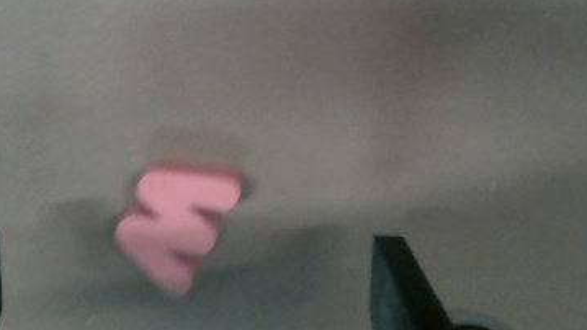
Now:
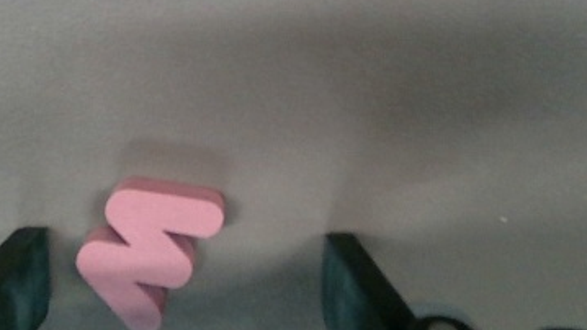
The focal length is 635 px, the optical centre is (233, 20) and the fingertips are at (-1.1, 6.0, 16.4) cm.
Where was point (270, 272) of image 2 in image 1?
[287, 237]
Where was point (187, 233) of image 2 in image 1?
[208, 207]
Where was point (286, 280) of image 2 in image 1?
[303, 243]
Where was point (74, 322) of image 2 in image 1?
[117, 285]
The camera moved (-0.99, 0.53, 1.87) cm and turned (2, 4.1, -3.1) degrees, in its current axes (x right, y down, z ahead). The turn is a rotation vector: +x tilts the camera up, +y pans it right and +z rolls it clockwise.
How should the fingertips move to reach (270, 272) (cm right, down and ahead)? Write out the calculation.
Match in image 1: (287, 237)
Lens distortion: small
Without the rotation = (287, 237) rotated by (-2, -4.1, 3.1) degrees = (229, 263)
Parallax in x = 229 - 270 = -41 px
Pixels from centre = 229 - 233 = -4 px
Depth = (focal length × move right - pixels from centre × move ahead) / parallax = (635 × (-0.99) - (-4) × 1.87) / (-41) = (-628.65 - (-7.48)) / (-41) = -621.17 / (-41) = 15.2 cm
Right of the camera = (x - centre x) × depth / focal length = (270 - 233) × 15.2 / 635 = 0.9 cm
Down from the camera = (y - centre y) × depth / focal length = (272 - 20) × 15.2 / 635 = 6.0 cm
From the fingertips = (right, down, depth) - fingertips = (0.9, 6.0, 15.2) - (-1.1, 6.0, 16.4) = (2.0, 0.0, -1.2) cm
Between the fingers? yes
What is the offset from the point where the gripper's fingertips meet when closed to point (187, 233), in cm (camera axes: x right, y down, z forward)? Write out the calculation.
Match in image 1: (208, 207)
Lens distortion: small
Without the rotation = (208, 207) rotated by (-2, -4.1, 3.1) degrees = (151, 230)
Parallax in x = 151 - 187 = -36 px
Pixels from centre = 151 - 233 = -82 px
Depth = (focal length × move right - pixels from centre × move ahead) / parallax = (635 × (-0.99) - (-82) × 1.87) / (-36) = (-628.65 - (-153.34)) / (-36) = -475.31 / (-36) = 13.2 cm
Right of the camera = (x - centre x) × depth / focal length = (187 - 233) × 13.2 / 635 = -1.0 cm
Down from the camera = (y - centre y) × depth / focal length = (233 - 20) × 13.2 / 635 = 4.4 cm
From the fingertips = (right, down, depth) - fingertips = (-1.0, 4.4, 13.2) - (-1.1, 6.0, 16.4) = (0.1, -1.6, -3.2) cm
Between the fingers? no
